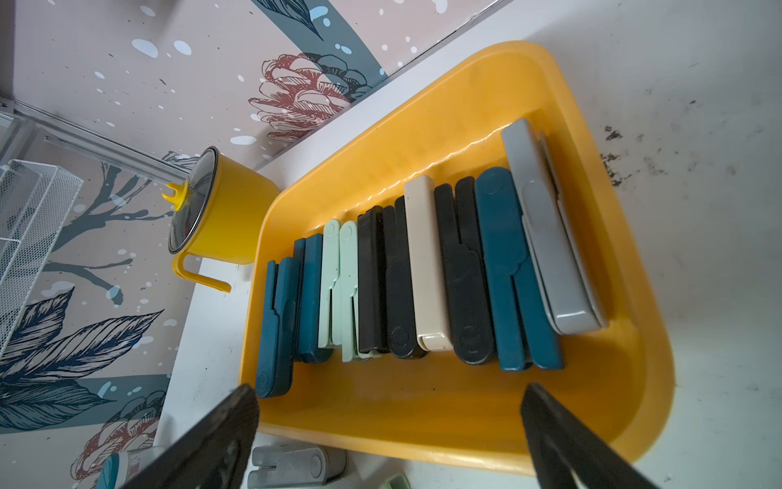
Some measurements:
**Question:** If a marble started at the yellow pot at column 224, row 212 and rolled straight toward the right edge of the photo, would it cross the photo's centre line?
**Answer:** yes

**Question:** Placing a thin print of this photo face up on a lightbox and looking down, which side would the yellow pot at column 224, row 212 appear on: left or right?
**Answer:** left

